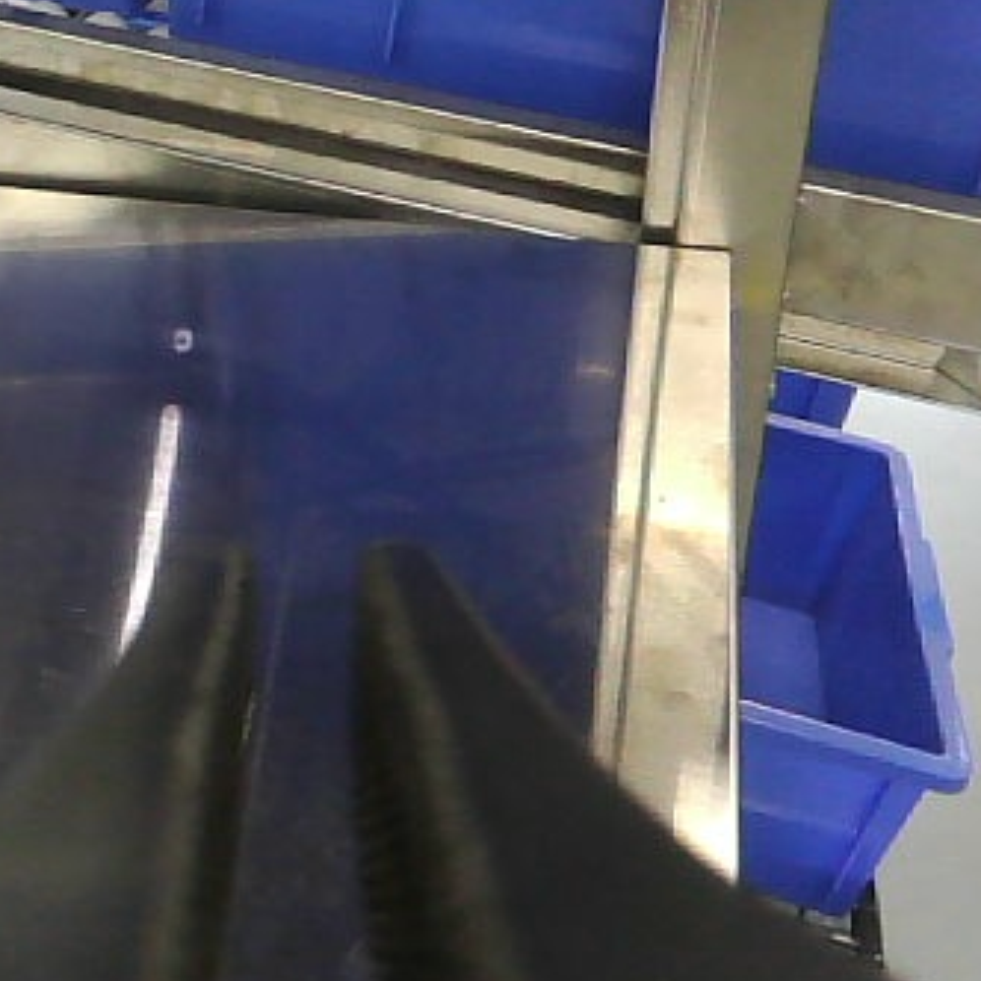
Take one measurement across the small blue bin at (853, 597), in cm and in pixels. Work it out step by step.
Real span ≈ 38.2 cm
Edge pixels: (852, 437), (857, 895)
Apparent span = sqrt((857 - 852)^2 + (895 - 437)^2) = 458 px
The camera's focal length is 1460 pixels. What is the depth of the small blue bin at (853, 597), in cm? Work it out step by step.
Depth = focal length * real span / apparent span = 1460 * 38.2 / 458 = 121.8 cm
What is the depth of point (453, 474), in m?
0.513
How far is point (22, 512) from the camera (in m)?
0.494
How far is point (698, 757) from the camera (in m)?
0.401
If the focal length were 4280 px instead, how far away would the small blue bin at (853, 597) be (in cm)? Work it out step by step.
Depth = focal length * real span / apparent span = 4280 * 38.2 / 458 = 357.0 cm
